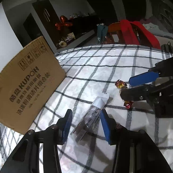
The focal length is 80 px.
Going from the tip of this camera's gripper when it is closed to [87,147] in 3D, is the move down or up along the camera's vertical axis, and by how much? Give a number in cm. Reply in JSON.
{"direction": "down", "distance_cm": 5.8}

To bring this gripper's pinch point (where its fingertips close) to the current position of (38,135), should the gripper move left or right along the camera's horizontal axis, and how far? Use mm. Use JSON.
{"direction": "left", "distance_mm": 48}

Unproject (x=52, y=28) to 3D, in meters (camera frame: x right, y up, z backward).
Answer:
(-1.010, 1.781, -1.879)

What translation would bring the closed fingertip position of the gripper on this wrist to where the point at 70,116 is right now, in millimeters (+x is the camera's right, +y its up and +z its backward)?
(-21, 1, 23)

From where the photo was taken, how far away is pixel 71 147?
11.2 centimetres

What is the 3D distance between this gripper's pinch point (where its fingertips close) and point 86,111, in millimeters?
15

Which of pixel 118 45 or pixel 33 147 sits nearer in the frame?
pixel 33 147

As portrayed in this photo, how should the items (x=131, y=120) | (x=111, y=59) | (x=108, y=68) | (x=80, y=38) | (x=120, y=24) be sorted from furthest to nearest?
1. (x=80, y=38)
2. (x=120, y=24)
3. (x=111, y=59)
4. (x=108, y=68)
5. (x=131, y=120)

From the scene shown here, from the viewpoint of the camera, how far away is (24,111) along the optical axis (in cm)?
15.3

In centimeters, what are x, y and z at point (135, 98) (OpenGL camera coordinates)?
(6.6, -1.6, -9.5)

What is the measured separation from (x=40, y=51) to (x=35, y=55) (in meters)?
0.017

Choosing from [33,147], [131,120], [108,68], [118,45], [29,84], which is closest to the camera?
[33,147]

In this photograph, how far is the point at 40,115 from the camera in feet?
0.609

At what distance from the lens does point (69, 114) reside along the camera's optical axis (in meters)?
0.106

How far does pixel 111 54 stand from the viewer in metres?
0.266

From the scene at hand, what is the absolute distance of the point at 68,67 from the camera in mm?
303

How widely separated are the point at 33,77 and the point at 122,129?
0.202m

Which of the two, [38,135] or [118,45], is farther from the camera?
[118,45]

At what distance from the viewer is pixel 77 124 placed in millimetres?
128

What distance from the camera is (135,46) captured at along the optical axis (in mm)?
254

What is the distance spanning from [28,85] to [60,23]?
2.755m

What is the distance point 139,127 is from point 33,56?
0.255 m

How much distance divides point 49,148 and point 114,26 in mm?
670

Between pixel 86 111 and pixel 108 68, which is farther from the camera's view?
pixel 108 68

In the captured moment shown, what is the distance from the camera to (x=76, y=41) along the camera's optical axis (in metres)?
2.328

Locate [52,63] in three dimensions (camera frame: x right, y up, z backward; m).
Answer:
(-0.093, 0.065, -0.206)

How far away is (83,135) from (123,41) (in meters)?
0.635
